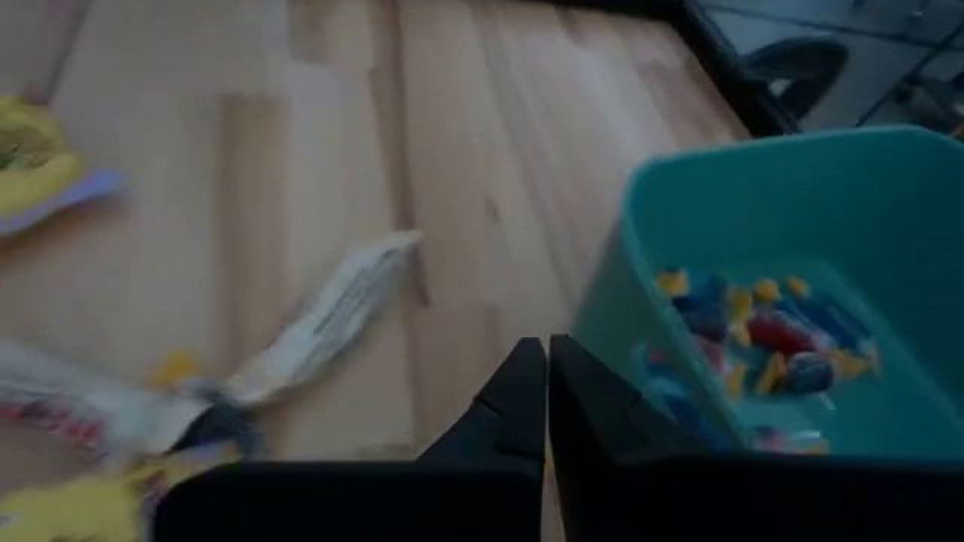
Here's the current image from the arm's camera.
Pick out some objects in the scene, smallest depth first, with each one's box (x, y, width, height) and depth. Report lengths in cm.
1. yellow snack bag: [0, 444, 239, 98], 12.0 cm
2. white candy wrapper: [0, 340, 208, 116], 12.6 cm
3. white candy wrapper: [224, 230, 196, 176], 17.5 cm
4. wrapped candy: [753, 426, 77, 29], 19.0 cm
5. wrapped candy: [756, 352, 83, 42], 20.2 cm
6. wrapped candy: [657, 268, 95, 75], 20.7 cm
7. wrapped candy: [747, 309, 83, 48], 21.1 cm
8. wrapped candy: [786, 277, 92, 95], 22.8 cm
9. teal plastic bin: [572, 126, 392, 333], 24.0 cm

